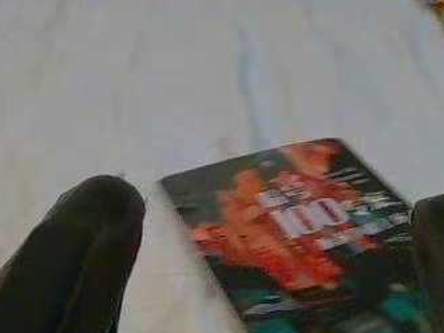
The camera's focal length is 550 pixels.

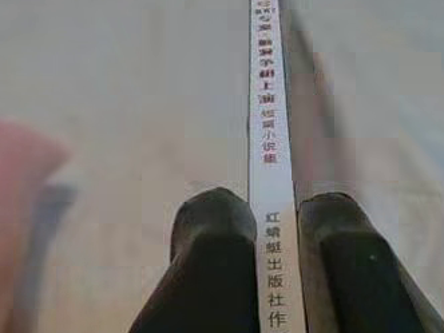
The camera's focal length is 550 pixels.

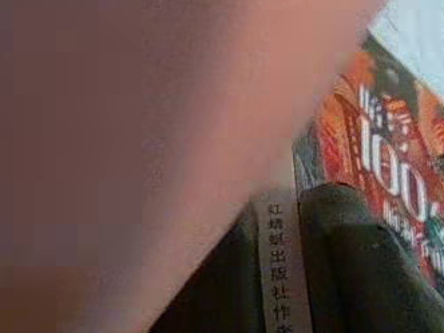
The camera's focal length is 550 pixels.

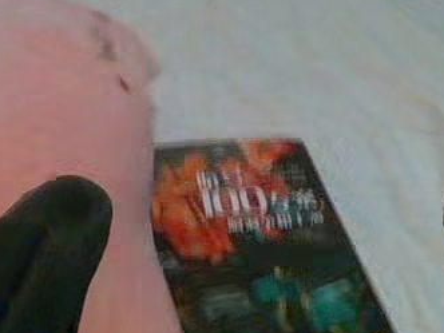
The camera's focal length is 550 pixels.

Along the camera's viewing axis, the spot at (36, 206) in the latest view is nine centimetres out.
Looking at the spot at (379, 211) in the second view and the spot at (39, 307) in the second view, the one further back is the spot at (379, 211) in the second view.
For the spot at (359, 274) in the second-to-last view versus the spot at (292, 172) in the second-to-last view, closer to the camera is the spot at (359, 274) in the second-to-last view.
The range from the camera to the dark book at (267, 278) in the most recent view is thirty-two centimetres.
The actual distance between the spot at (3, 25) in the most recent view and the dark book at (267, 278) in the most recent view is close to twenty centimetres.
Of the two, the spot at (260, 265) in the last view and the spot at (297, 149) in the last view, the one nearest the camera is the spot at (260, 265) in the last view.
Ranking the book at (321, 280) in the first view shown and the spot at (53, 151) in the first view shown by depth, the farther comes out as the spot at (53, 151) in the first view shown.
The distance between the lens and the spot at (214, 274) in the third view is seven centimetres.
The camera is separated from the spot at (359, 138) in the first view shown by forty-four centimetres.
